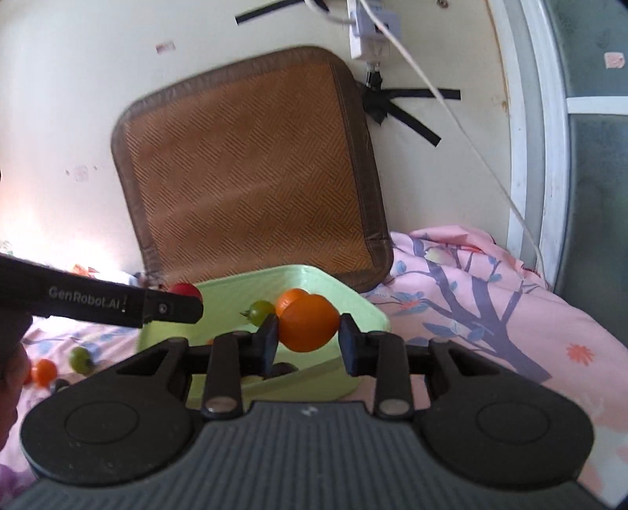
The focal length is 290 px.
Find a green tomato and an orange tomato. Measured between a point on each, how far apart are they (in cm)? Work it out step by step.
Green tomato: pixel (81, 359), depth: about 20.6 cm
Orange tomato: pixel (309, 324), depth: about 13.2 cm
Gap across the image: about 22.9 cm
Depth gap = 20.6 - 13.2 = 7.4 cm
Total distance = sqrt(gap across the image^2 + depth gap^2) = sqrt(22.9^2 + 7.4^2) = 24.1 cm
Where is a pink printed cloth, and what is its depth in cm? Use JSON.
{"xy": [491, 314], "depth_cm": 25.5}
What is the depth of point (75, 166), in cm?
39.0
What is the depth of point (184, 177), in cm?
39.4
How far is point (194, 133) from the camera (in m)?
0.371
